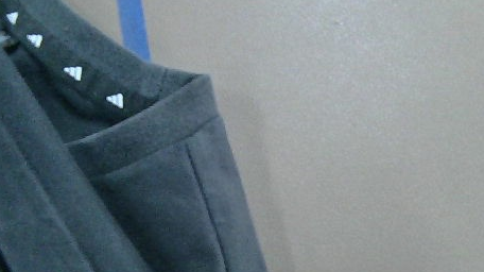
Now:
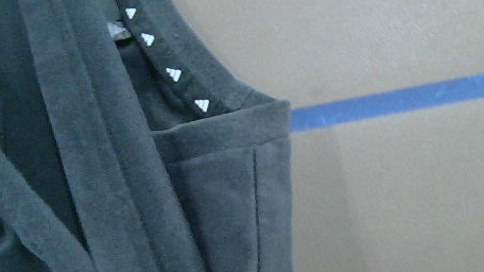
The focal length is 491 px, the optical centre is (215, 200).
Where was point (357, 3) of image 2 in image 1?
[396, 172]
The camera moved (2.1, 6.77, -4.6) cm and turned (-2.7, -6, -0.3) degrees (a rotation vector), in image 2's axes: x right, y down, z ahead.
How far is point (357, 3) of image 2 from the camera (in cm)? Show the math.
In image 1: (396, 172)
Lens distortion: small
Without the rotation = (396, 172) rotated by (2.7, 6, 0.3) degrees = (458, 148)
Parallax in y = 148 - 3 = 145 px
Pixels from centre = 148 - 200 = -52 px
Depth = (focal length * move down - pixels from centre * move ahead) / parallax = (491 * 6.77 - (-52) * (-4.6)) / 145 = (3324.07 - 239.2) / 145 = 3084.87 / 145 = 21.3 cm
